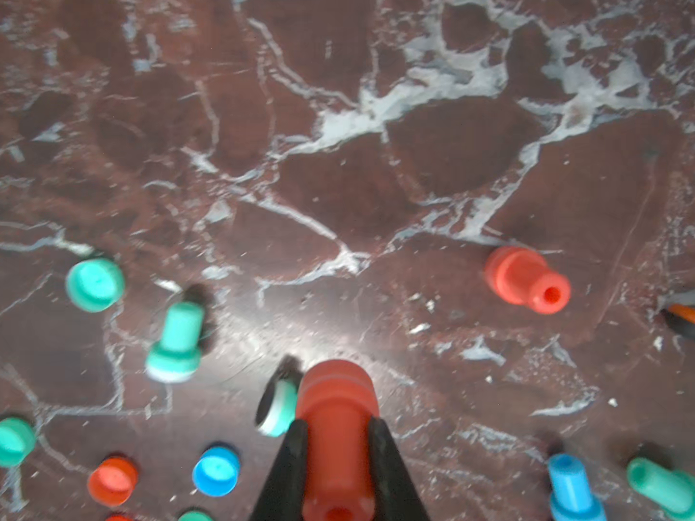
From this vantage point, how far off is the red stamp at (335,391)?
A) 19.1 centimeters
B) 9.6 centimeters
B

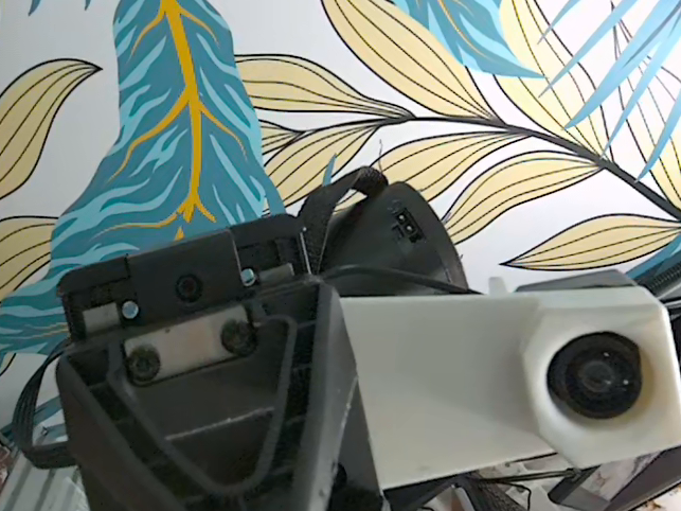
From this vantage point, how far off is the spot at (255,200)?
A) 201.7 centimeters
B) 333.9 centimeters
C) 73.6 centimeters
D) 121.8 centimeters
C

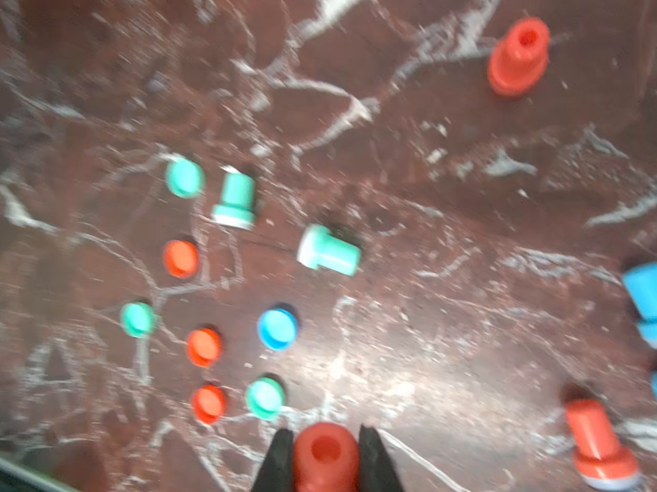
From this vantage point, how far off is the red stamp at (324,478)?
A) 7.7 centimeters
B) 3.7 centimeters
A

